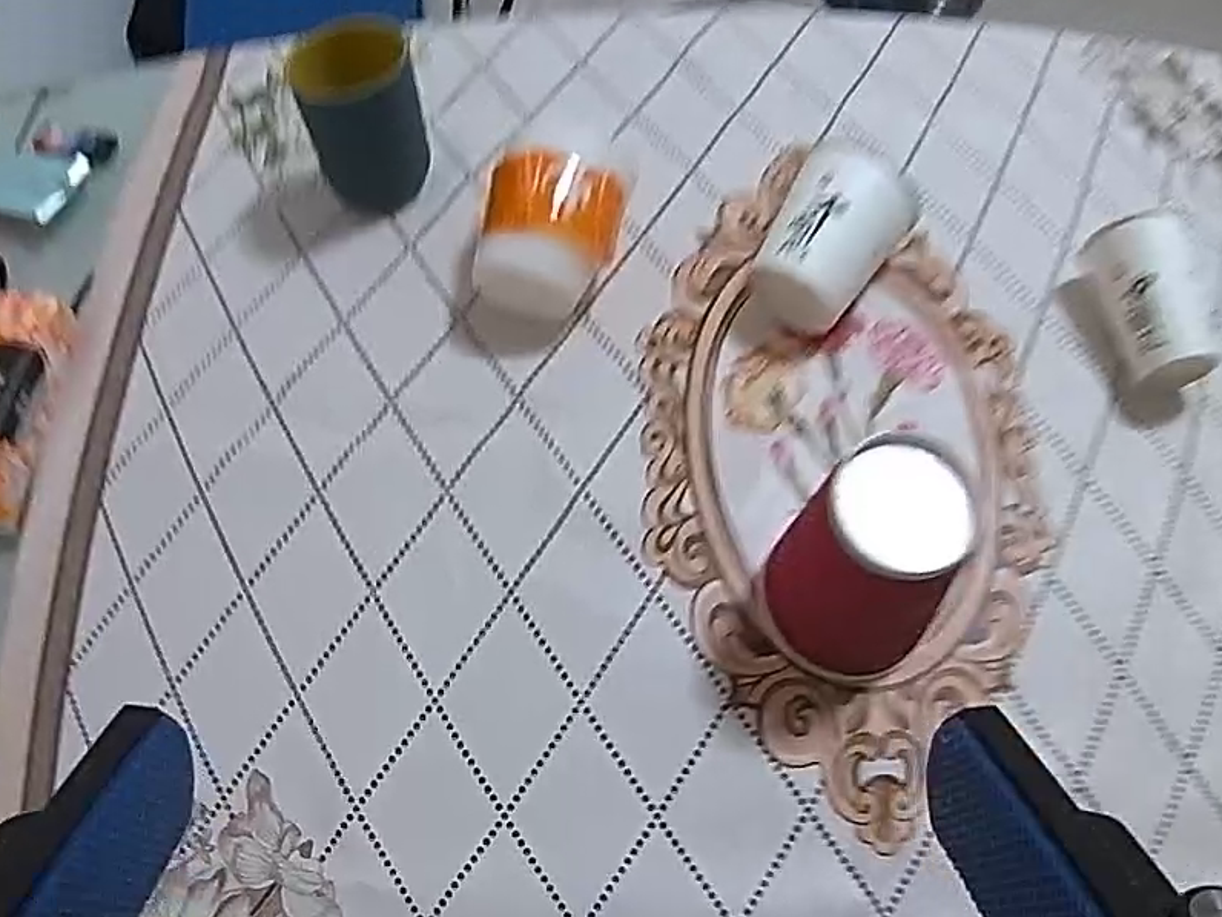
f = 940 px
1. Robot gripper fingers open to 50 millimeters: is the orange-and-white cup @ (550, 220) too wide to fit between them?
Yes
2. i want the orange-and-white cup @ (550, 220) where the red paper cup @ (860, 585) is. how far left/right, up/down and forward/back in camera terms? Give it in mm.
Right 123 millimeters, down 172 millimeters and back 128 millimeters
